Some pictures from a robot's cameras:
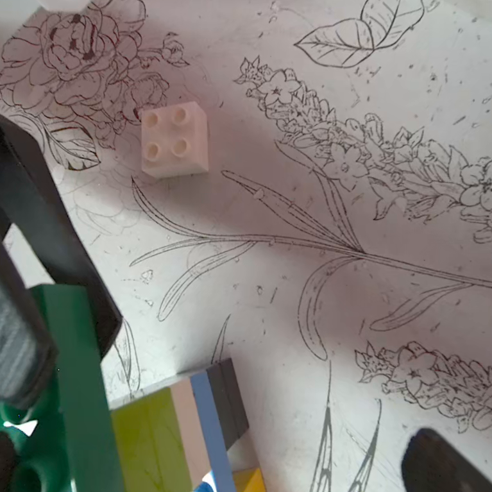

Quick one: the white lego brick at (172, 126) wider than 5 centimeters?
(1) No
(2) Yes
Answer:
1
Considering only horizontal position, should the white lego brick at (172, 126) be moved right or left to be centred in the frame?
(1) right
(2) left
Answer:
1
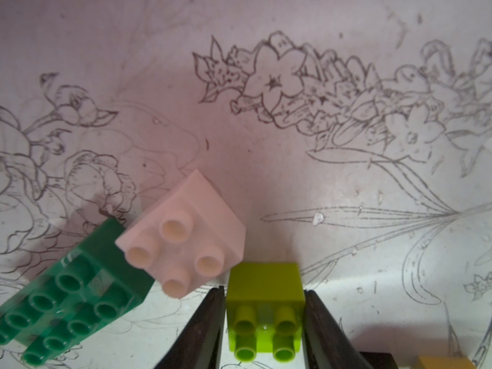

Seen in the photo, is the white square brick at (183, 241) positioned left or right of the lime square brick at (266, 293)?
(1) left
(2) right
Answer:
1
